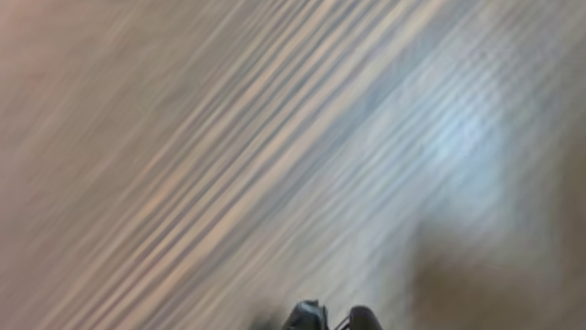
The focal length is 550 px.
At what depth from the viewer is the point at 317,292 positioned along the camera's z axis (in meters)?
0.17

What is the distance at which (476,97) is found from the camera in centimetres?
14.8

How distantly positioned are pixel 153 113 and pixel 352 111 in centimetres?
7.3

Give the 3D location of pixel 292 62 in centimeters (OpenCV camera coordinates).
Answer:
(0.0, -3.2, 17.2)

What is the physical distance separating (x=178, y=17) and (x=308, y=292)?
0.335 ft

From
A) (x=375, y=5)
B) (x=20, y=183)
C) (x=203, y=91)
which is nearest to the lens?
(x=375, y=5)

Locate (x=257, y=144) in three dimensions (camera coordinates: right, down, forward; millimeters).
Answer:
(-11, -7, 176)

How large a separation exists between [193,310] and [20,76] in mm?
115

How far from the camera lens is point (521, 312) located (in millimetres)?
143

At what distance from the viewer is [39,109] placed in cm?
21.5

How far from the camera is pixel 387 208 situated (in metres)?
0.16

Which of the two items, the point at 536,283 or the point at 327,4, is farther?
the point at 327,4

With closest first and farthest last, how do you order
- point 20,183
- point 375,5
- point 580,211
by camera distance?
1. point 580,211
2. point 375,5
3. point 20,183

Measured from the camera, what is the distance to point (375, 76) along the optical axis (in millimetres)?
160

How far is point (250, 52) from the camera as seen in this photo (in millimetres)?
178

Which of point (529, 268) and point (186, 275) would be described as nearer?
point (529, 268)

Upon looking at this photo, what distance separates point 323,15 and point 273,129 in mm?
39

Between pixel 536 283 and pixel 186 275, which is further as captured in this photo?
pixel 186 275

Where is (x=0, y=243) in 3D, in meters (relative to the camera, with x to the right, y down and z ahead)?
(-0.112, 0.030, 0.223)

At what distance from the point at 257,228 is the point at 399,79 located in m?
0.07

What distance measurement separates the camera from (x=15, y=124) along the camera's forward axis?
22.0cm

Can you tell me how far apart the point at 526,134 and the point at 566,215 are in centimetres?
2.4

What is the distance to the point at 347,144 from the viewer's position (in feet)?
0.54
